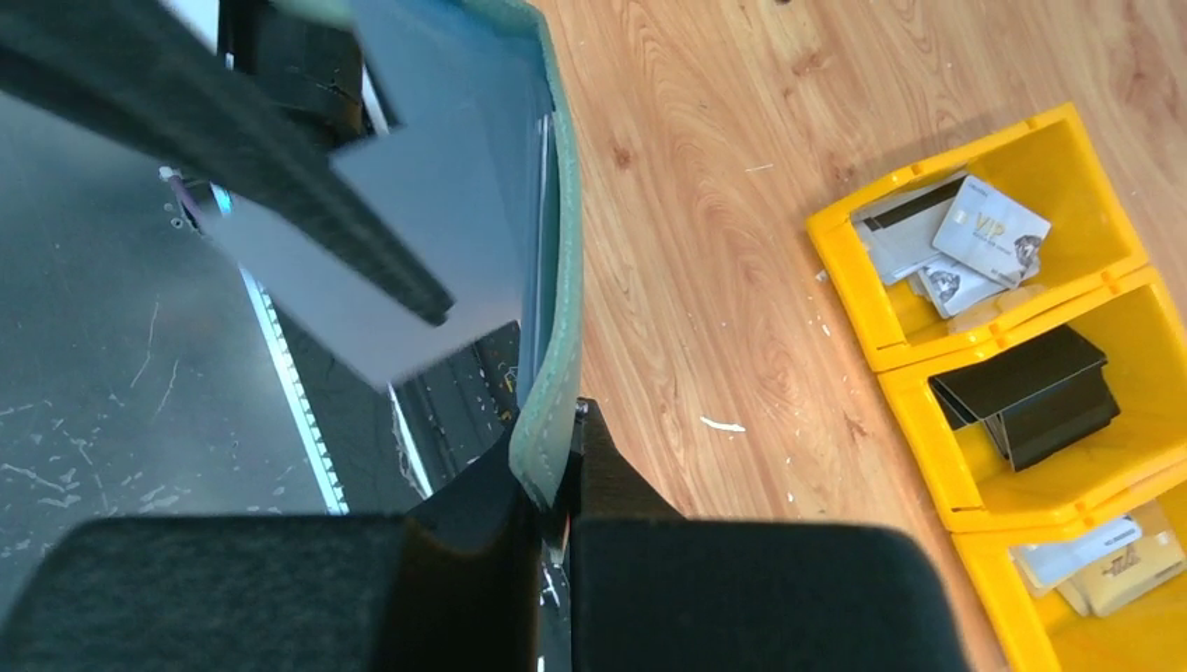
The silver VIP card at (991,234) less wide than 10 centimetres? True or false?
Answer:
True.
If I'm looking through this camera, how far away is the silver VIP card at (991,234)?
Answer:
Around 42.6 centimetres.
